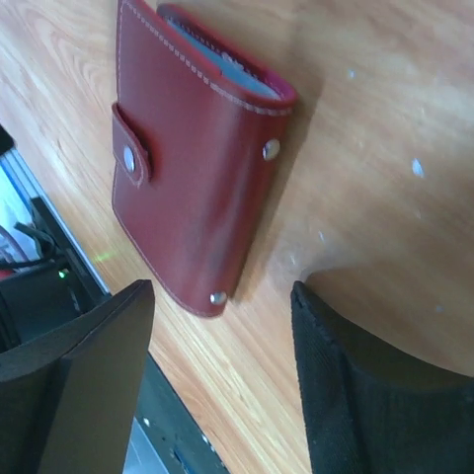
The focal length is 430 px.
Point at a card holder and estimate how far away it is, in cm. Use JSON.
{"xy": [202, 108], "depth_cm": 12.2}
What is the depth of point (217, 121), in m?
0.119
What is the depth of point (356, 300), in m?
0.130
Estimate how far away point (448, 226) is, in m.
0.099
